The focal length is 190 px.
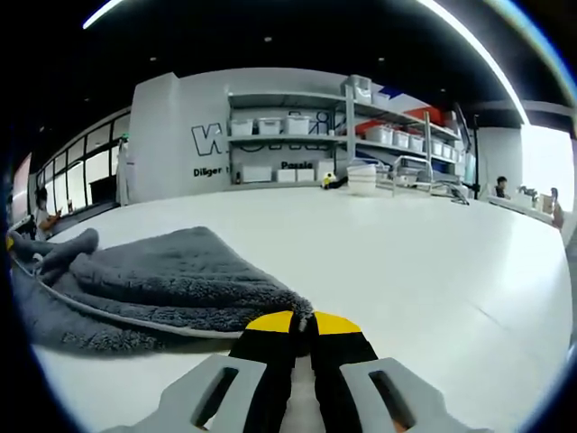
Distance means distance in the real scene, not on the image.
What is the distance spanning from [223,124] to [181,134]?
0.638 m

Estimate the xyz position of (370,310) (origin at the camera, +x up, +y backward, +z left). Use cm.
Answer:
(-6.4, -12.8, -5.5)

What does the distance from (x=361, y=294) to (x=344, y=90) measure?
2953 millimetres

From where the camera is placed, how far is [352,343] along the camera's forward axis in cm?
7.3

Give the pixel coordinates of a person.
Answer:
[40,212]

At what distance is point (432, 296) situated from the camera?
13.1cm

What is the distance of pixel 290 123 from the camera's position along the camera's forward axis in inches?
76.26

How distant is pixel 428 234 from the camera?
0.283 meters

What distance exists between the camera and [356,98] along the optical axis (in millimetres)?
2017

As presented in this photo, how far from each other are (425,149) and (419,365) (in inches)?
132.62

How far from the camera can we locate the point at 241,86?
2.146 m

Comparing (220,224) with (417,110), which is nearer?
(220,224)

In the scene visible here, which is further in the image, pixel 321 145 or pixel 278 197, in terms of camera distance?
pixel 321 145

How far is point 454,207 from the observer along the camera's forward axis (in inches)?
21.56

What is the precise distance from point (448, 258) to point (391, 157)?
10.953 feet

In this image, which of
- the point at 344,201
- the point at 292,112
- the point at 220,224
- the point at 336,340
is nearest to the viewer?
the point at 336,340

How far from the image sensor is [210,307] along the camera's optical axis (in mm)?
112

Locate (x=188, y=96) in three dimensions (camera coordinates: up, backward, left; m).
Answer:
(1.912, -1.983, 1.614)
